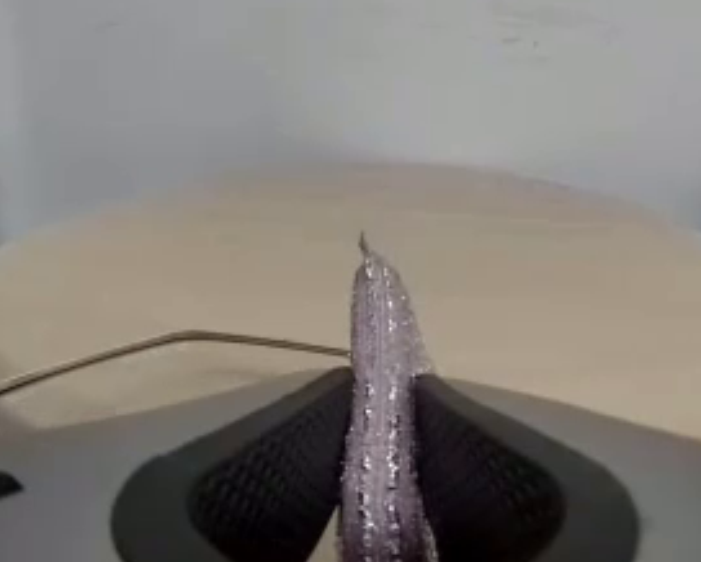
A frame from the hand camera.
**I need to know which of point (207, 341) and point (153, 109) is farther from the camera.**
point (153, 109)

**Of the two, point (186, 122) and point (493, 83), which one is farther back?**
point (186, 122)

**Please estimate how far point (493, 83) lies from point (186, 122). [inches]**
about 28.6 inches

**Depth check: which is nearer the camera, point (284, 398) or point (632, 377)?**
point (284, 398)

